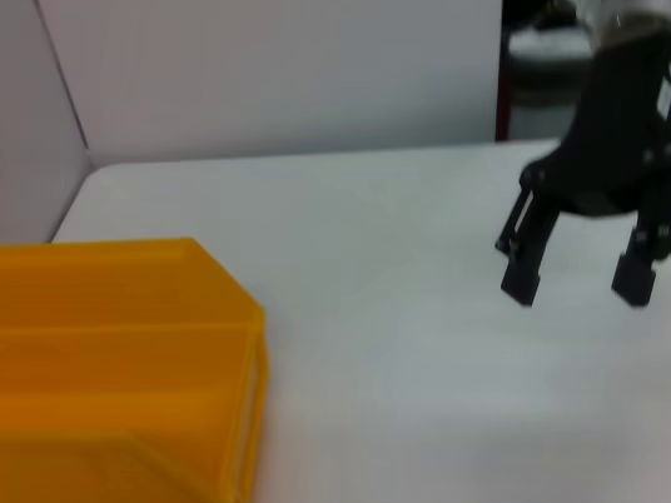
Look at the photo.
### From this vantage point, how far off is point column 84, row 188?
Roughly 72 centimetres from the viewpoint.

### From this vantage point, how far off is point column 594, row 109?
Roughly 39 centimetres from the viewpoint.

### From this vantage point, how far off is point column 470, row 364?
Roughly 50 centimetres from the viewpoint.

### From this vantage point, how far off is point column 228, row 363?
Roughly 48 centimetres from the viewpoint.

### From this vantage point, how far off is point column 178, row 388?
Roughly 50 centimetres from the viewpoint.

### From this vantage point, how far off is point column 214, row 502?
Roughly 36 centimetres from the viewpoint.

